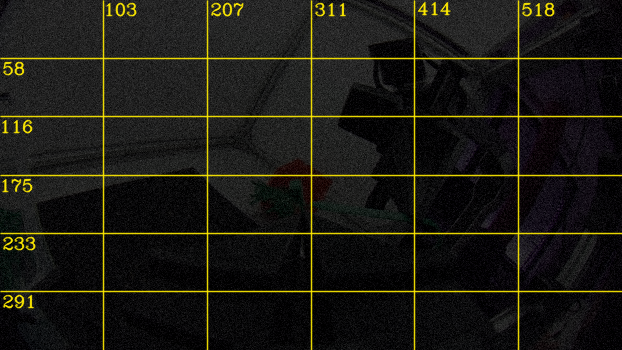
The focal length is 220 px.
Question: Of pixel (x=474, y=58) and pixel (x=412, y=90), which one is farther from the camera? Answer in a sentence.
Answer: Of pixel (x=412, y=90) and pixel (x=474, y=58), the camera is farther from pixel (x=474, y=58).

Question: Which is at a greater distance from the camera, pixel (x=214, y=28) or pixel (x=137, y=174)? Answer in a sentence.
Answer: As for pixel (x=214, y=28) and pixel (x=137, y=174), the farther away is pixel (x=214, y=28).

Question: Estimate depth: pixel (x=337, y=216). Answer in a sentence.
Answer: Pixel (x=337, y=216) lies at roughly 0.810 metres from the camera.

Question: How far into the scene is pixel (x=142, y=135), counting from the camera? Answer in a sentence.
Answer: Seen from the camera, pixel (x=142, y=135) lies at a depth of 0.468 metres.

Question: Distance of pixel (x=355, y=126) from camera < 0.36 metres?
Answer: yes

